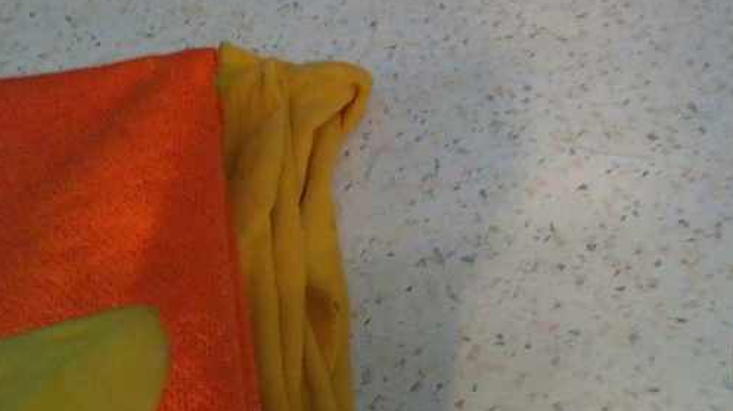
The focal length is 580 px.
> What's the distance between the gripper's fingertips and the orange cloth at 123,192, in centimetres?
9.3
